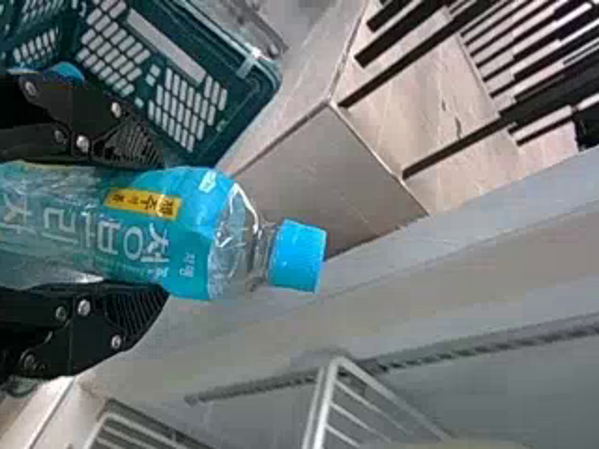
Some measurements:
### Could you estimate how far the blue bottle near (105, 225) is from the camera? (in centimetres) Just the number.
18.6

### How much distance lies between point (530, 62) and the blue bottle near (105, 225), point to point? (in centimetres) Just the number.
392.8

### Has point (135, 268) got more than 36 cm of space between it and the camera?
No.

### Say the depth of point (521, 202). (in centimetres) Just the number.
21.2

### In the actual world, point (4, 304) is how far from point (364, 223)? (in centimetres) Just the number.
120.4

### Could you estimate how far point (364, 223) is from the camera? (in centimetres) Just the number.
128.3

### Does point (4, 304) or point (266, 189) sit farther from the camera?
point (266, 189)

### closer one? point (530, 62) / point (532, 225)
point (532, 225)

